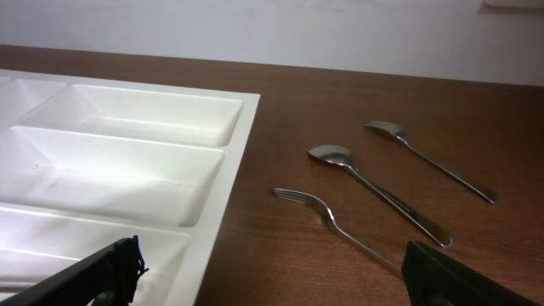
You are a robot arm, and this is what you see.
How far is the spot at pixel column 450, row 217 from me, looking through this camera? 11.7in
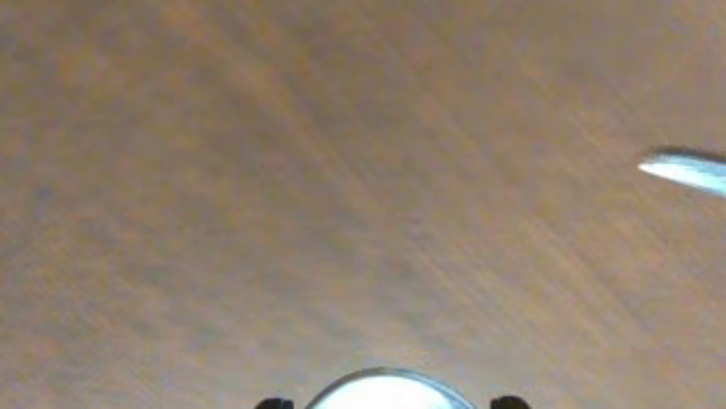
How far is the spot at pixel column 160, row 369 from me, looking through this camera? 7.3in
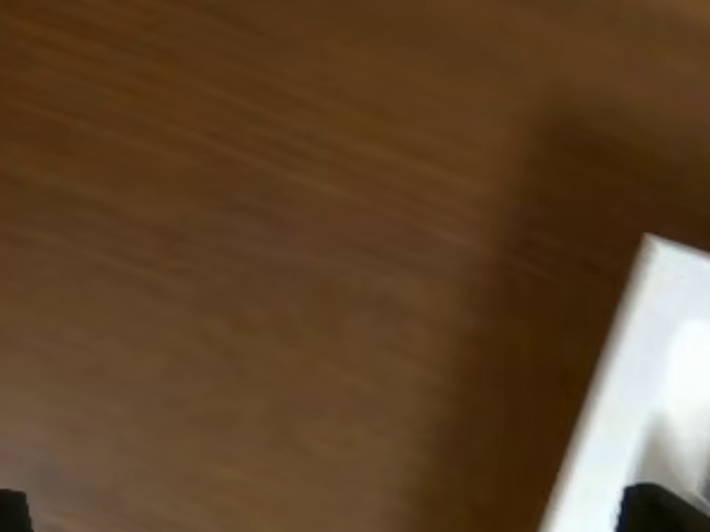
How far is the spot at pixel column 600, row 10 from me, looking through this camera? 10.7in
